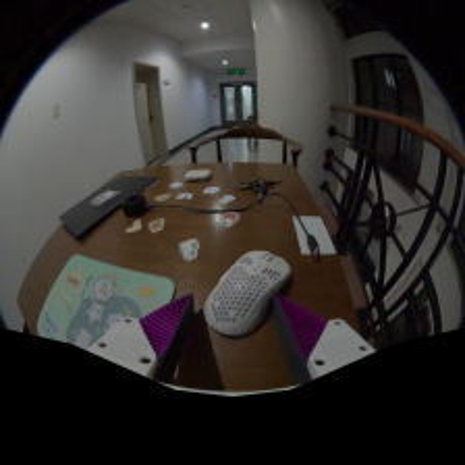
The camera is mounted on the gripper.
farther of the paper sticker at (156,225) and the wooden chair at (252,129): the wooden chair
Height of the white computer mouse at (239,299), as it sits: 4.1 cm
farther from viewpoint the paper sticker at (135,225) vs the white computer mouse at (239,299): the paper sticker
